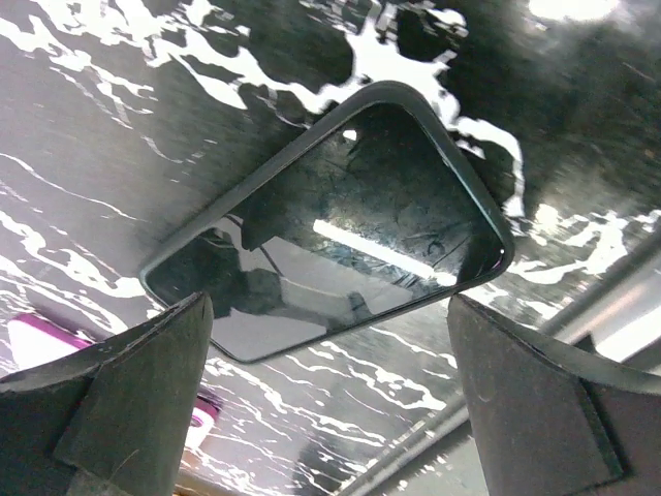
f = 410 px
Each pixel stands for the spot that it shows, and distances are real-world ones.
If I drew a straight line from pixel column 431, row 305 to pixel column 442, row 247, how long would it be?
About 3 cm.
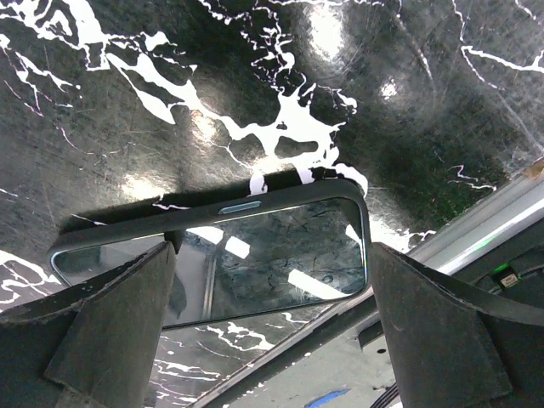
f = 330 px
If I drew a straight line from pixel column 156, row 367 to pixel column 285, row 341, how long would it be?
About 10 cm.
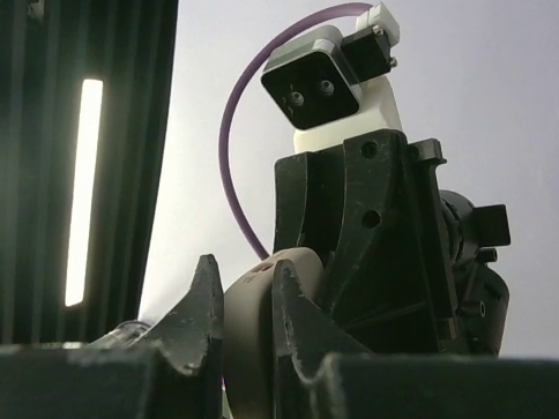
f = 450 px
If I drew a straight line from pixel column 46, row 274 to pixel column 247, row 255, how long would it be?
About 172 cm.
